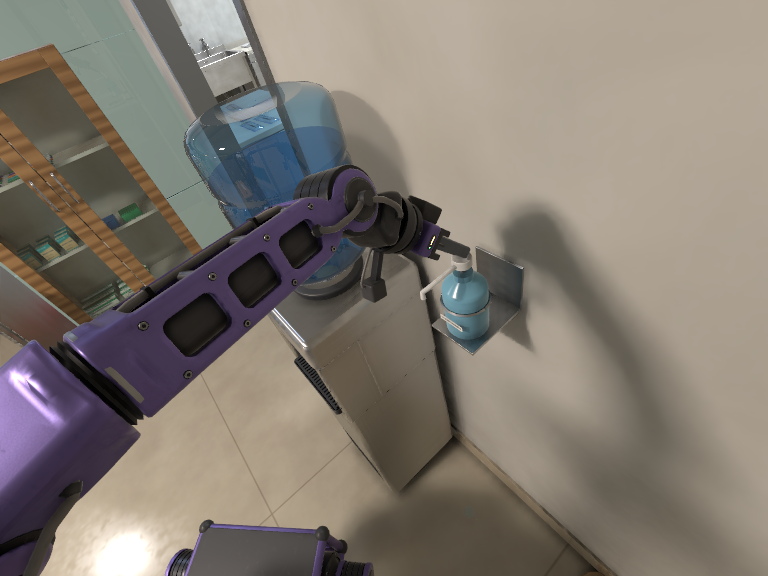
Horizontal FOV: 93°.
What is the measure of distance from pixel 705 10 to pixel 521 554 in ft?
4.749

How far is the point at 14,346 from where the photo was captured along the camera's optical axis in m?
1.468

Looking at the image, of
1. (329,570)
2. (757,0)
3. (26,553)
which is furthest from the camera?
(329,570)

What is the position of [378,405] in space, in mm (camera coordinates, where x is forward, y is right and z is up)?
(1017, -15, -326)

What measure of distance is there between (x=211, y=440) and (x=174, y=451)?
187mm

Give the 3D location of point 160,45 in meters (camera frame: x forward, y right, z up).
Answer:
(1.545, -0.943, 1.023)

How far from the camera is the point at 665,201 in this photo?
14.77 inches

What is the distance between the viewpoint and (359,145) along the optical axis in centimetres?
77.4

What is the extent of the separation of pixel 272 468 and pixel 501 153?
63.07 inches

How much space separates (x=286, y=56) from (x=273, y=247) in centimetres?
70.6

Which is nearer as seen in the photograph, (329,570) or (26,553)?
(26,553)

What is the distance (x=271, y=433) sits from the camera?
1.717 metres

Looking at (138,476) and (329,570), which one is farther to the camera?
(138,476)

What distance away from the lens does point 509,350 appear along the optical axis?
79.0cm

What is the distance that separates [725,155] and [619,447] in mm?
574

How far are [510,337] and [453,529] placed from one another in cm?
92.7

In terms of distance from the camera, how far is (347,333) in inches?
31.49

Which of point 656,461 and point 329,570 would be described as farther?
point 329,570

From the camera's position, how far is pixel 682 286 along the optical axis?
413mm

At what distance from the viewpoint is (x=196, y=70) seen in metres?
1.661

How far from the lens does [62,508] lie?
19.8 cm

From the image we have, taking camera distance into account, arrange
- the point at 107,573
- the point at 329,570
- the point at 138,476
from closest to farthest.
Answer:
1. the point at 329,570
2. the point at 107,573
3. the point at 138,476

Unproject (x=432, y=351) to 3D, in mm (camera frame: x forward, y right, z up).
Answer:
(1076, 143, -187)
